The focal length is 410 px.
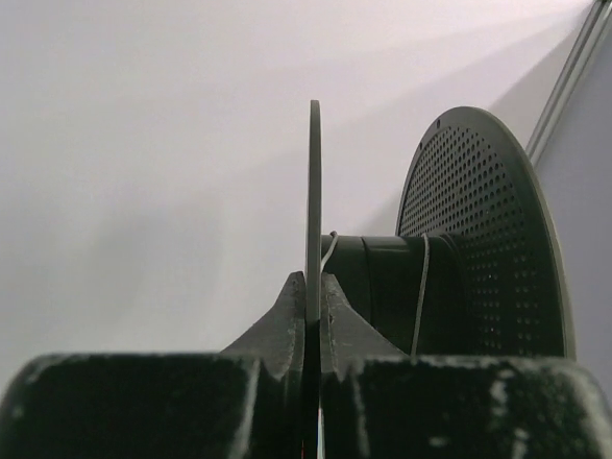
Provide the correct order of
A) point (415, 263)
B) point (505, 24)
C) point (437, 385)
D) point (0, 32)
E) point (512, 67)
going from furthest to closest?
1. point (512, 67)
2. point (505, 24)
3. point (0, 32)
4. point (415, 263)
5. point (437, 385)

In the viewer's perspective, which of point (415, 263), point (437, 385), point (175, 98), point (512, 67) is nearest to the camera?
point (437, 385)

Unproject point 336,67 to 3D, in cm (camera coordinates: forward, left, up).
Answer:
(57.4, -4.3, 22.8)

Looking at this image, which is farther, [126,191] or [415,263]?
[126,191]

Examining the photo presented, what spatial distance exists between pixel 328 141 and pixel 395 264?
482mm

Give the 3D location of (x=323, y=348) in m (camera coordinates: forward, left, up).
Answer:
(0.082, -0.004, -0.024)

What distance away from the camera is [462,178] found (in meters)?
0.16

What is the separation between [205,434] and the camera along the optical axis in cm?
3.1

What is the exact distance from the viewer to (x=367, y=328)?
0.10m

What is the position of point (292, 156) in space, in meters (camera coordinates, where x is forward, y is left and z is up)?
(0.616, 0.020, 0.109)

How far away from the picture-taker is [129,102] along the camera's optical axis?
0.48 metres

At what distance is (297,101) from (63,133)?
0.960 feet

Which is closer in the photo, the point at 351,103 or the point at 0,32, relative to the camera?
the point at 0,32

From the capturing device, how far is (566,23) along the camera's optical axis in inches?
28.82

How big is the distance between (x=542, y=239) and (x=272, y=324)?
7.8cm

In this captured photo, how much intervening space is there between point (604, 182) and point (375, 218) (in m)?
0.44

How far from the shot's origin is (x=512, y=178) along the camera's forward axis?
0.13 metres

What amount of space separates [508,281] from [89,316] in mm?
603

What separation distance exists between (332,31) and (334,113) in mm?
111

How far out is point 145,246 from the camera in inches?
22.76

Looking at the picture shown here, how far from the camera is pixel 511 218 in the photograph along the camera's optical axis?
0.13 m

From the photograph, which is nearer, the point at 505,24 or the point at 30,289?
the point at 30,289

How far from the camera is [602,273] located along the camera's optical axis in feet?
2.48
